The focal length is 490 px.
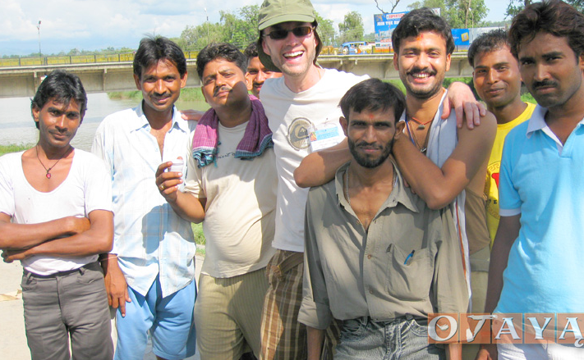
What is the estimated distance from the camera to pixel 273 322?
3017 millimetres

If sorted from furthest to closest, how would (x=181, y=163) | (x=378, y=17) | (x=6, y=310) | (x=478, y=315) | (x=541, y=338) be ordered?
(x=378, y=17), (x=6, y=310), (x=181, y=163), (x=478, y=315), (x=541, y=338)

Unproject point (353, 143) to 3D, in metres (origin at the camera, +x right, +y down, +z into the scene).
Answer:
(0.31, -0.19, 2.47)

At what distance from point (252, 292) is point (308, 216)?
3.06ft

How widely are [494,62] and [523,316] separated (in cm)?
171

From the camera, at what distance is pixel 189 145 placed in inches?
138

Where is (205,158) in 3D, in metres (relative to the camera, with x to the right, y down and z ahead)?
(-0.57, -0.14, 3.27)

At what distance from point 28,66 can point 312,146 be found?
24.2 m

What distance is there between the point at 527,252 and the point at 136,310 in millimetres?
2470

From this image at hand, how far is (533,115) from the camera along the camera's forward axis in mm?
2254

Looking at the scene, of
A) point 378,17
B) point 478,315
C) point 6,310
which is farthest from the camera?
point 378,17

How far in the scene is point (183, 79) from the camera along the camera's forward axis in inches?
146

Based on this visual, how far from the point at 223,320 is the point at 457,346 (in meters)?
1.58

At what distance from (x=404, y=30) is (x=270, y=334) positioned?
193 cm

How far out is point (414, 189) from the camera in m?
2.43

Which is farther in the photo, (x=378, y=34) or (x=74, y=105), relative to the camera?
(x=378, y=34)

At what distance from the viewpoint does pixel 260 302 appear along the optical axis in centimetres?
333

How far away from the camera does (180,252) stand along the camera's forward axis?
343cm

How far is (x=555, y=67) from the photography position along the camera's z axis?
6.87 ft

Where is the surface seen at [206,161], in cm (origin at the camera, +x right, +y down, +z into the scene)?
(-57, -13, 328)

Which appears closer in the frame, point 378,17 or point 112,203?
point 112,203

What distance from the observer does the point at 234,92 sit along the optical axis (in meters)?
3.30

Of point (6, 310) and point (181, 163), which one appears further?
point (6, 310)
